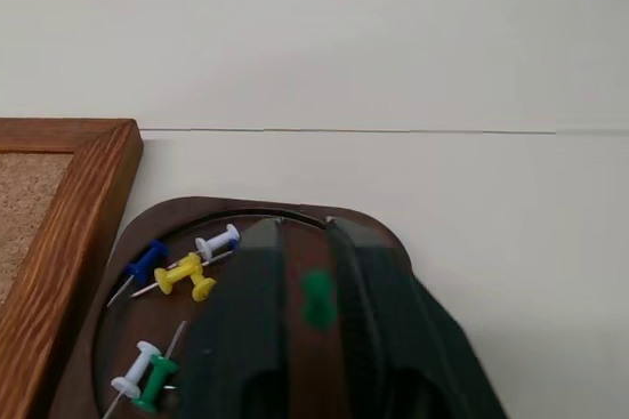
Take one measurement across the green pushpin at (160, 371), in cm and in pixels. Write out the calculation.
Actual span: about 2.5 cm
Edges: (142, 409), (186, 321)
Span in the image = sqrt((186 - 142)^2 + (409 - 321)^2) = 98 px
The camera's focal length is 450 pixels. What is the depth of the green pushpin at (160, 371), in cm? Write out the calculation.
Depth = focal length * actual span / span in the image = 450 * 2.5 / 98 = 11.5 cm
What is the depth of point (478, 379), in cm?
6.1
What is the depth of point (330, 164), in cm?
18.2
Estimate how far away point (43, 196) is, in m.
0.158
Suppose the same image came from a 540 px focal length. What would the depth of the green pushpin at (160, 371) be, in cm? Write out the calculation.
Depth = focal length * actual span / span in the image = 540 * 2.5 / 98 = 13.8 cm
